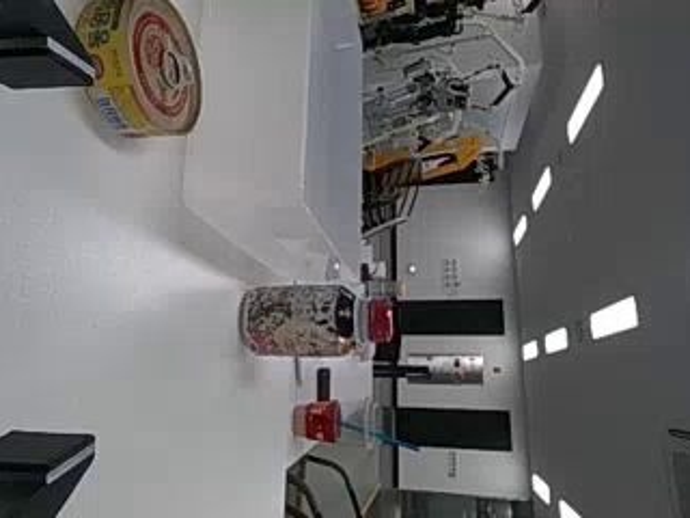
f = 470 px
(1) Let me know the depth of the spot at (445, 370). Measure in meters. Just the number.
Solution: 9.760
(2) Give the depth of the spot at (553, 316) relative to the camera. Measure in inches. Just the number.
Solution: 277.2
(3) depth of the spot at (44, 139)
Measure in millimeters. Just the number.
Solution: 207
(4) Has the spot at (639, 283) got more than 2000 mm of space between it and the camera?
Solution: Yes.
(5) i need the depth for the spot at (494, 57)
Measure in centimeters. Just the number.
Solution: 498.4
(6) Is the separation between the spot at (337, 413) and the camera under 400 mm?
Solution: No.
